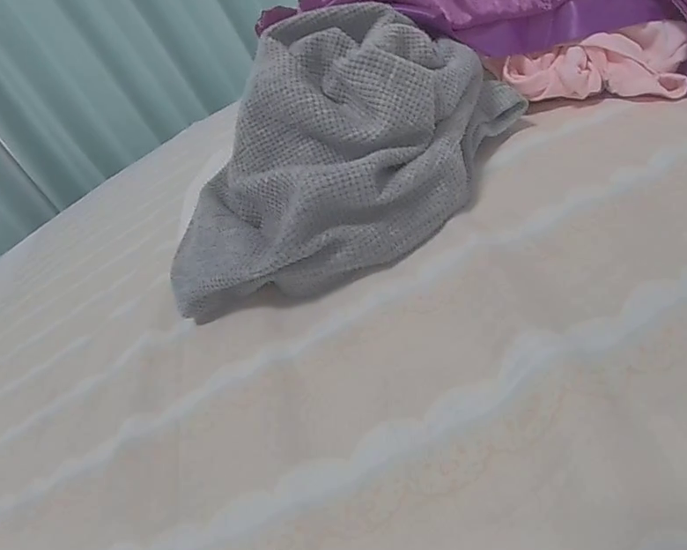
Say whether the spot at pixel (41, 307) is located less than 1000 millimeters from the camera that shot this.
yes
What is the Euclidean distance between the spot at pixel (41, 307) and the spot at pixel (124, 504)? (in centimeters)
roughly 41.1 centimeters
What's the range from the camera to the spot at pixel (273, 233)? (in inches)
roughly 8.9 inches
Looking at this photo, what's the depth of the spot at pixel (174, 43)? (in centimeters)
roughly 125.5 centimeters
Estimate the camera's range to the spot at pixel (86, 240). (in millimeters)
roughly 637 millimeters
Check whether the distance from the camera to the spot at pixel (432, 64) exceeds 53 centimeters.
no
